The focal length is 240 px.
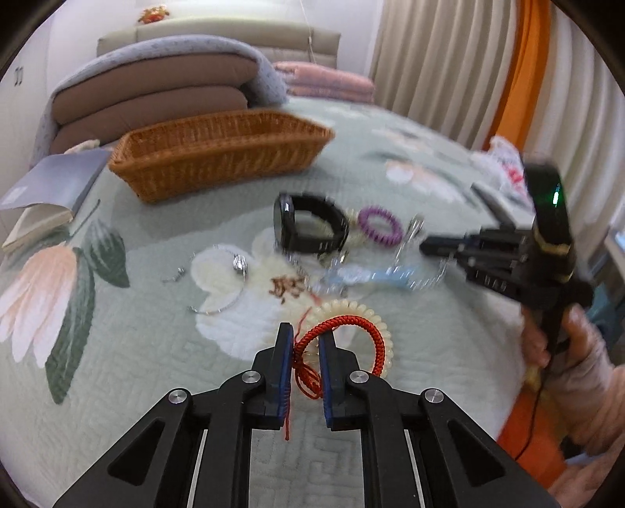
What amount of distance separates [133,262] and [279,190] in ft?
0.588

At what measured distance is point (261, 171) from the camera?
27.9 centimetres

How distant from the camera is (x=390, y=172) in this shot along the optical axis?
0.382m

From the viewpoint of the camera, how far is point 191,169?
216 millimetres

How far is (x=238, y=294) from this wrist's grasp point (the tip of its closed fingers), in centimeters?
6.4

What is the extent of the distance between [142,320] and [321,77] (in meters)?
1.448

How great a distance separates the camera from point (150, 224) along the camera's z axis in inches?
8.11

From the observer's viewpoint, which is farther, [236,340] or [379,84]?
[379,84]

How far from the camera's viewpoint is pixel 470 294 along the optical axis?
206 mm

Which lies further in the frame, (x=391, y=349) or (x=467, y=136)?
(x=467, y=136)

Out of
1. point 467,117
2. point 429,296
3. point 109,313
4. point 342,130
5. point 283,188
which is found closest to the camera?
point 109,313

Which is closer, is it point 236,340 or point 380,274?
point 236,340

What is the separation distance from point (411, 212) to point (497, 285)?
180 millimetres

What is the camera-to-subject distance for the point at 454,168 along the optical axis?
21.24 inches

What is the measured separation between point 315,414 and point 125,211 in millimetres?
276

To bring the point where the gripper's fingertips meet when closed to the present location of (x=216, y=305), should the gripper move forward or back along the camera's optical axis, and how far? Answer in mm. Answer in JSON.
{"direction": "forward", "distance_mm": 28}

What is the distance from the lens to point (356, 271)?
7.94 inches

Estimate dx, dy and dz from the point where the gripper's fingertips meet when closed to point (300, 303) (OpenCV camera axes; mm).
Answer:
(-5, -9, 41)

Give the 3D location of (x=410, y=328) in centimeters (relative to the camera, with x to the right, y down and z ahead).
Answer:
(7.8, 4.7, 16.8)

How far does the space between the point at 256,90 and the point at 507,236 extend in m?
0.808

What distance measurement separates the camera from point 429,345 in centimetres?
16.0

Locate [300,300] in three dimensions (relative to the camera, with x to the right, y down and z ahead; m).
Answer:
(-0.005, 0.024, 0.173)

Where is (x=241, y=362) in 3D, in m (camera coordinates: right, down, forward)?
(-0.040, 0.057, 0.134)

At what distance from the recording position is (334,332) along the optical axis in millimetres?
159

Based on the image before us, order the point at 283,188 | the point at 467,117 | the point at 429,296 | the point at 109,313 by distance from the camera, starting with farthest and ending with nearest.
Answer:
1. the point at 467,117
2. the point at 283,188
3. the point at 429,296
4. the point at 109,313

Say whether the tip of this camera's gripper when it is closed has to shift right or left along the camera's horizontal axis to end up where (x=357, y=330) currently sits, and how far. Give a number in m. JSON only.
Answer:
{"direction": "right", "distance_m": 0.035}

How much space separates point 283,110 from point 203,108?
0.955ft
